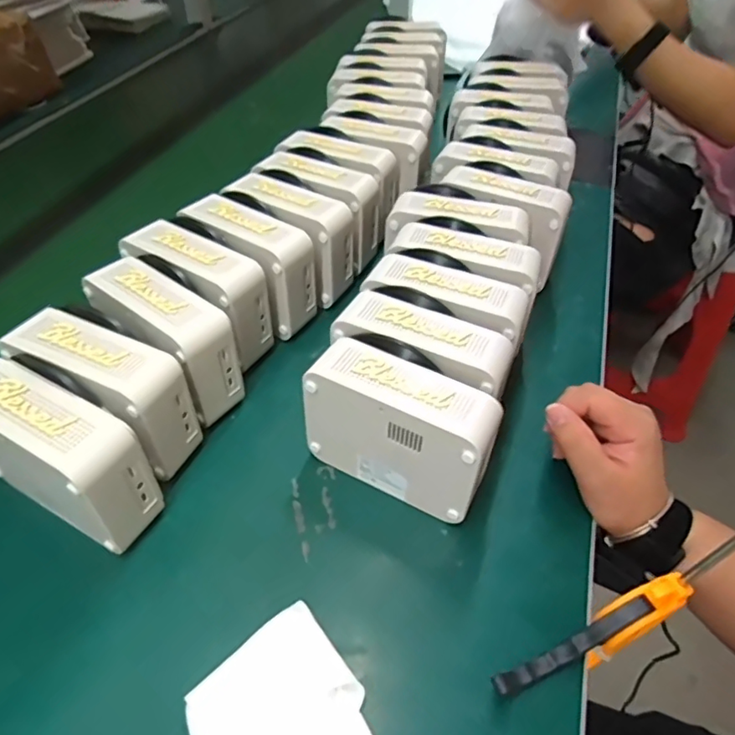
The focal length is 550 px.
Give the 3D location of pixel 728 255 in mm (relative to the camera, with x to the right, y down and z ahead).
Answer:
(659, -204, 1001)

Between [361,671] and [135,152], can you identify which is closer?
[361,671]

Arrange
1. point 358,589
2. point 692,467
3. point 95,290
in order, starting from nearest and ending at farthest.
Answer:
point 358,589
point 95,290
point 692,467

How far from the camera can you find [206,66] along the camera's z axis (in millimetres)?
1207

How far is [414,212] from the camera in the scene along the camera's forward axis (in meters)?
0.485

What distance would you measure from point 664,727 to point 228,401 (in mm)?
466

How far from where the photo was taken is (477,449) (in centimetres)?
32.4

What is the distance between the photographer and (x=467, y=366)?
362 millimetres

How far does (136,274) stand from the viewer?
1.365 feet

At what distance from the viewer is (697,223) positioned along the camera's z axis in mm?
926

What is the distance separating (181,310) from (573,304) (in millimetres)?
373

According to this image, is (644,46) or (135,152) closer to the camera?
(644,46)

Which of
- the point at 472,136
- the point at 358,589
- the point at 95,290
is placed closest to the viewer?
the point at 358,589

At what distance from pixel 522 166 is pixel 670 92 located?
39.6 cm

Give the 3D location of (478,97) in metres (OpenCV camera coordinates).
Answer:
(0.135, -0.329, 0.668)

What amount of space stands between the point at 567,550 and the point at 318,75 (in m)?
0.767

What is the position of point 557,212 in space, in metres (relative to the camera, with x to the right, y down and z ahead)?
(0.173, -0.141, 0.498)

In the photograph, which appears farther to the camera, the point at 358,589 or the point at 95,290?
the point at 95,290

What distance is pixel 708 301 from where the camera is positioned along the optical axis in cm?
106.4

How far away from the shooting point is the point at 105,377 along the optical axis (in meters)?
0.346

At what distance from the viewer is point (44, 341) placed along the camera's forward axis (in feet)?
1.201

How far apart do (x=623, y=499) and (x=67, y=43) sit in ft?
3.822

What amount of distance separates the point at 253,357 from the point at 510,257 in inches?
9.02
